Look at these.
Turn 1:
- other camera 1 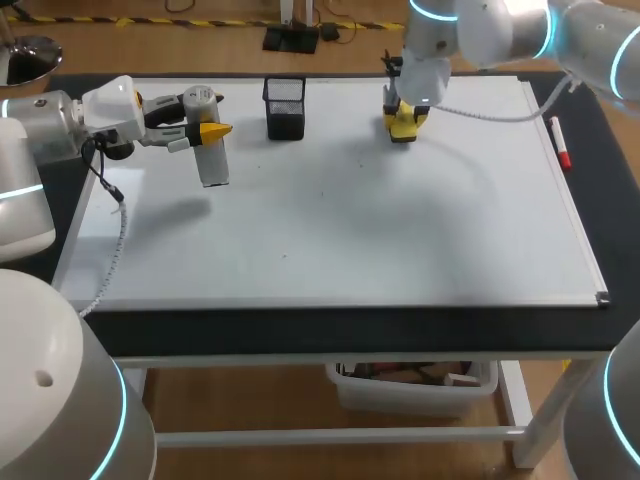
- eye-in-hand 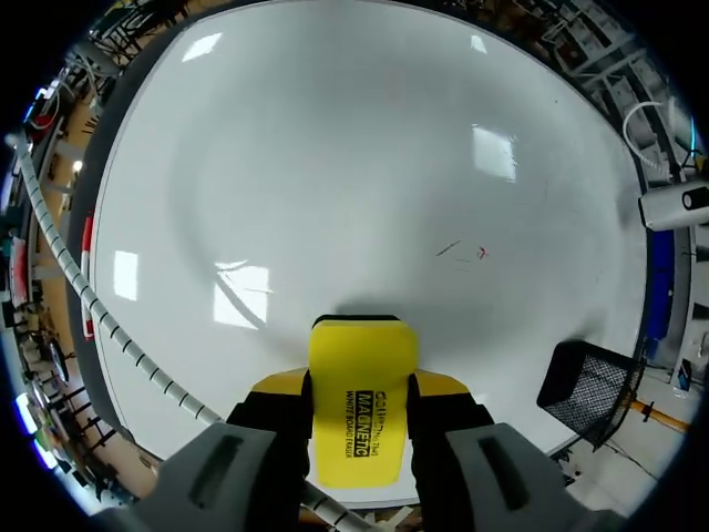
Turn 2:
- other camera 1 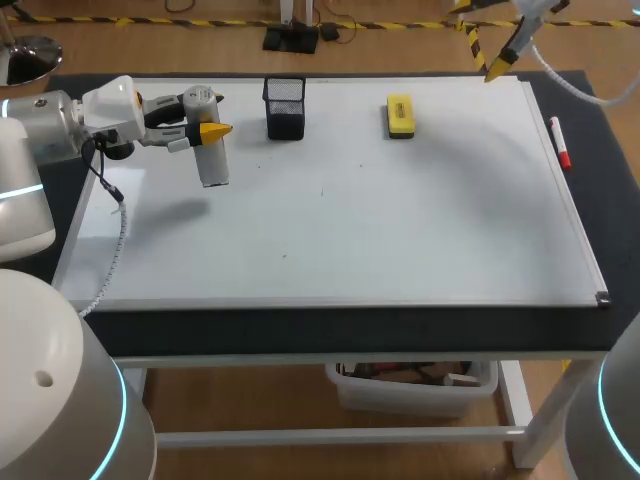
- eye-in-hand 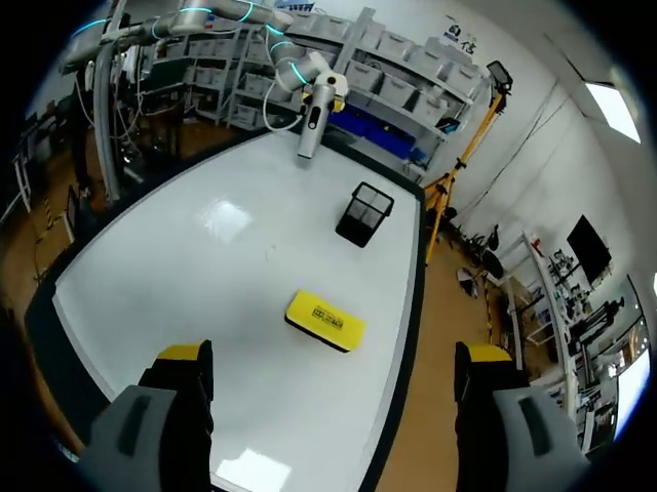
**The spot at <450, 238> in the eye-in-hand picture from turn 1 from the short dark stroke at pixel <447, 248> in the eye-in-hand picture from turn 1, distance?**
0.007m

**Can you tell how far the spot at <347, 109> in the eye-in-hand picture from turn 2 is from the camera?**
1.883m

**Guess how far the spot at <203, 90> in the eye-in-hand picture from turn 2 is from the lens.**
2.013m

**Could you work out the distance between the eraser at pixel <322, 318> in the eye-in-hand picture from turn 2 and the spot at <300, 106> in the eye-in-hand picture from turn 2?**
2.206m

